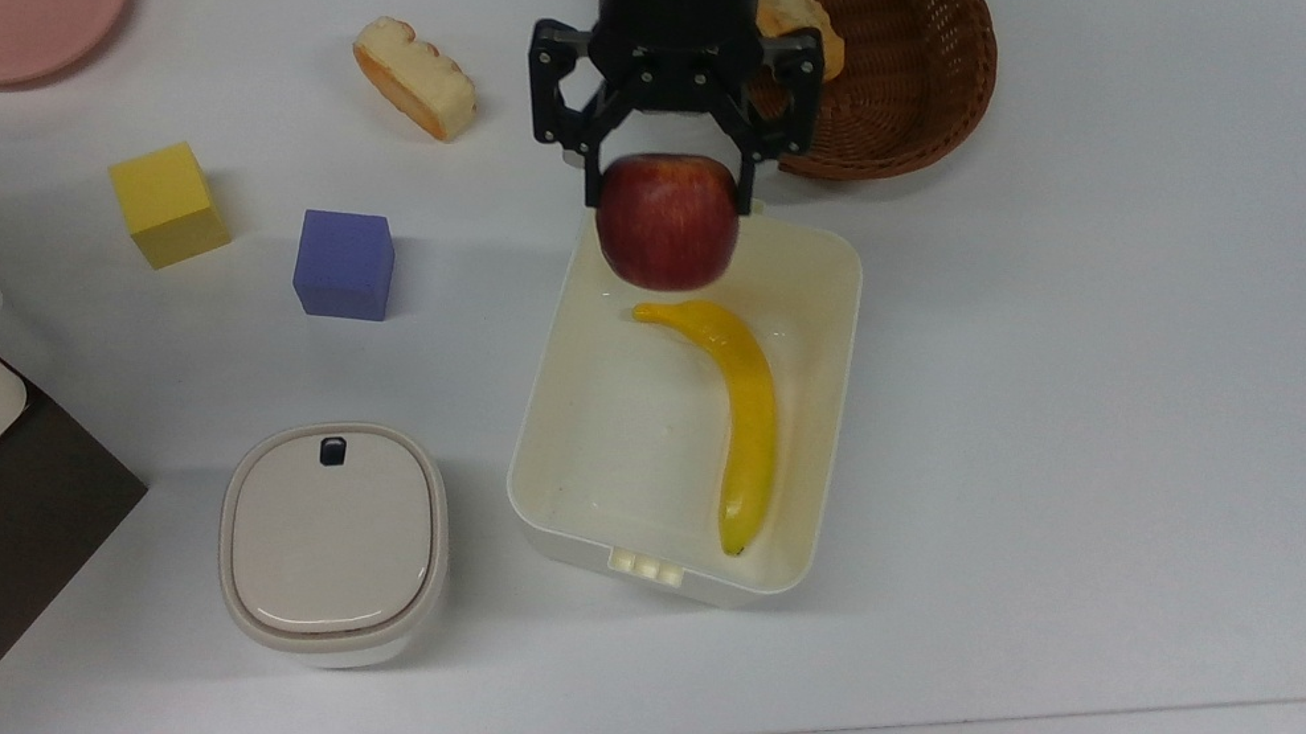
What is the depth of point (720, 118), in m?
0.575
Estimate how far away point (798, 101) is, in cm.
56.9
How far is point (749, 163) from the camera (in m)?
0.600
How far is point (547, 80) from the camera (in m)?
0.576
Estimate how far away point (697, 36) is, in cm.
52.2
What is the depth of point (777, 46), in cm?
55.9
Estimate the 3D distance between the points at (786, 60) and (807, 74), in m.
0.013
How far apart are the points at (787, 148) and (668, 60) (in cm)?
7.9
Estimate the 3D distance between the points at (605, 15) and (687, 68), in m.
0.050
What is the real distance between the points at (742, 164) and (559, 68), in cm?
11.1
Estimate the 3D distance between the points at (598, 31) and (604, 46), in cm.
0.8
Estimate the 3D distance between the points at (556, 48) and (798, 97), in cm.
11.9
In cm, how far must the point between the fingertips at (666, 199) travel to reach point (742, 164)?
4.8
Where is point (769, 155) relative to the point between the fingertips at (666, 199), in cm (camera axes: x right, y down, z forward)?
4.7, -2.0, -4.3
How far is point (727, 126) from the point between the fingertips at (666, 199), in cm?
7.1
